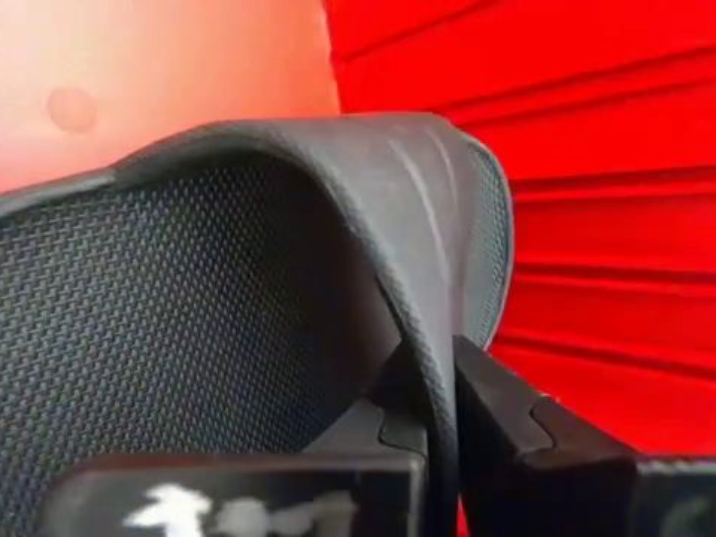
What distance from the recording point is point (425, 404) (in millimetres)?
70

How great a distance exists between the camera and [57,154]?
0.519ft

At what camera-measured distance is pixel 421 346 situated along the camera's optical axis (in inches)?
2.90

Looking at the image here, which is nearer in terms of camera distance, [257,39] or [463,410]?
[463,410]

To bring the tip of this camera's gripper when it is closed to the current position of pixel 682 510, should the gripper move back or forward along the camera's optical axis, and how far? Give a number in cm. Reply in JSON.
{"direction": "back", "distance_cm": 7.5}

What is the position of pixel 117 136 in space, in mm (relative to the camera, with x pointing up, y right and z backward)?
(45, -82, -170)

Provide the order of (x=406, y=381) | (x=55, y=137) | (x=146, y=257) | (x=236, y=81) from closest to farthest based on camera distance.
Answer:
1. (x=406, y=381)
2. (x=146, y=257)
3. (x=55, y=137)
4. (x=236, y=81)

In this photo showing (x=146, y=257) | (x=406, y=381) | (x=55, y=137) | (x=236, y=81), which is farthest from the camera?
(x=236, y=81)

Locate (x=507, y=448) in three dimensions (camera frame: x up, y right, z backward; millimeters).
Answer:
(-23, 19, -60)

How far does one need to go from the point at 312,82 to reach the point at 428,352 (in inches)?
7.10

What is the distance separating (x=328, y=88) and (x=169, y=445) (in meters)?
0.169

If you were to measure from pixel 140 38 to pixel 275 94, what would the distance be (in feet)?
0.179

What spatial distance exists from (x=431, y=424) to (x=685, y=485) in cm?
3.8

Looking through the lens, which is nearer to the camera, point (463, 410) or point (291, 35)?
point (463, 410)

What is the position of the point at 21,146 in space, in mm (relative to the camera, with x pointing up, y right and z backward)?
(37, -102, -152)

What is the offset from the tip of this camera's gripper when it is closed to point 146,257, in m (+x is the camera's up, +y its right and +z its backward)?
(0.022, -0.067, -0.008)

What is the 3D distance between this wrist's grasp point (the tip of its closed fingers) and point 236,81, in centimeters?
14.6

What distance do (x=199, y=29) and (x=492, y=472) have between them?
0.617 feet

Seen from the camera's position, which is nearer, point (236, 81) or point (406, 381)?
point (406, 381)

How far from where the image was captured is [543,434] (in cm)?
6.0

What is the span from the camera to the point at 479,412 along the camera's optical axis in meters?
0.071

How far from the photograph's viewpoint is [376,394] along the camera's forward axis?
74 mm

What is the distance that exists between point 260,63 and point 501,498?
19.3 cm

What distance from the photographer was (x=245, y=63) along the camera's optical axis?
200 mm

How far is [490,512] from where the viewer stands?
69 mm

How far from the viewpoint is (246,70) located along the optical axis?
0.201m
